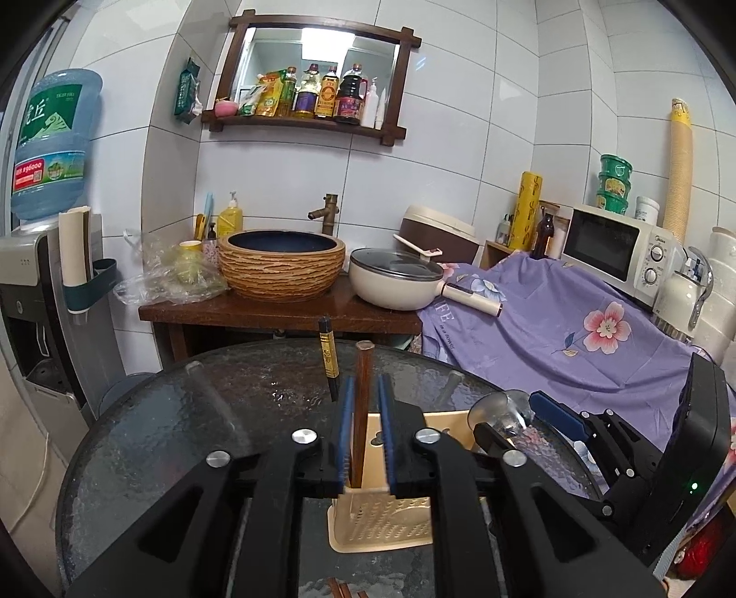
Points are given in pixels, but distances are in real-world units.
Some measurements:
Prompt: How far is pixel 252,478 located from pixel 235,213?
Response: 103.2 cm

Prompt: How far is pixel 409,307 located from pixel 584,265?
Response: 68.2 cm

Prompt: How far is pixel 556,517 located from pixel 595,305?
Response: 91.1 cm

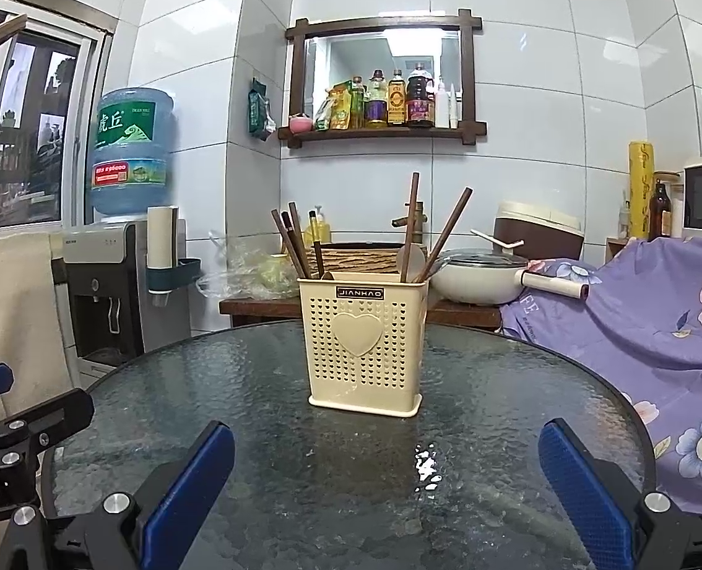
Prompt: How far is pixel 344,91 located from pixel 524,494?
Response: 137.2 cm

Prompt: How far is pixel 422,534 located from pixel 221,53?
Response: 133.5 cm

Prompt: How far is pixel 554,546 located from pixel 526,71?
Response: 151.7 cm

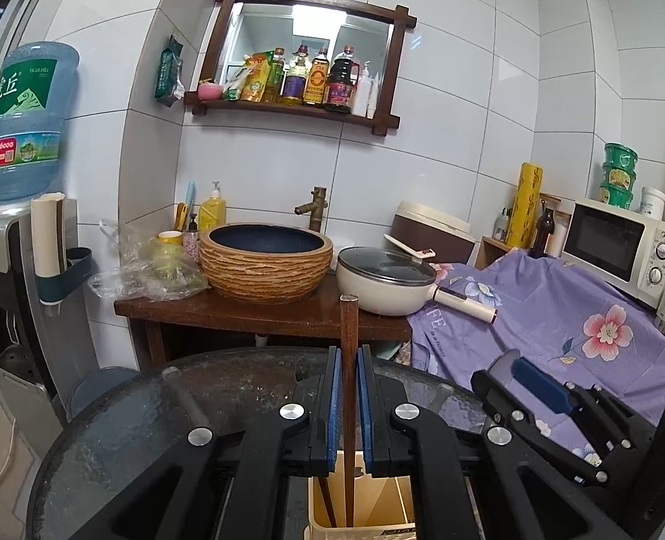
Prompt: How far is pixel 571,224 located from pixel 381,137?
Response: 77.6 cm

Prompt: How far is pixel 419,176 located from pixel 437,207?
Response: 15.0 cm

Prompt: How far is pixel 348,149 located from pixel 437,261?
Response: 51.0 cm

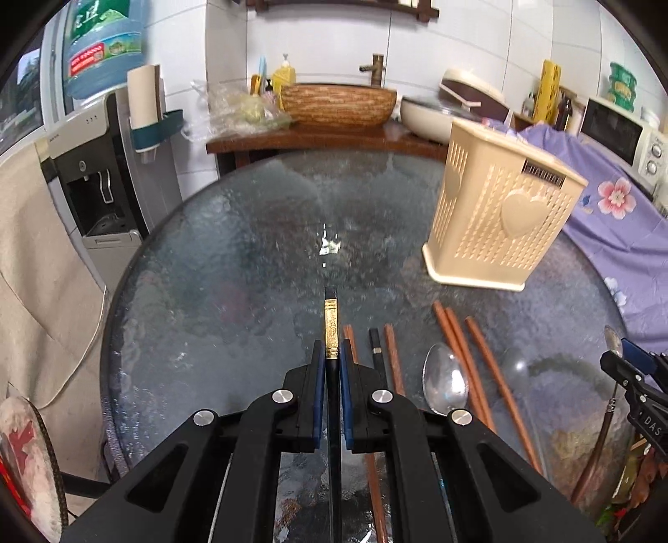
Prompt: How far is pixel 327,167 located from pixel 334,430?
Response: 45.1 cm

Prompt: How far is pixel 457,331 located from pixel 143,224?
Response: 80.0 cm

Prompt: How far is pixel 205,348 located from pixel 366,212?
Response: 26.2 cm

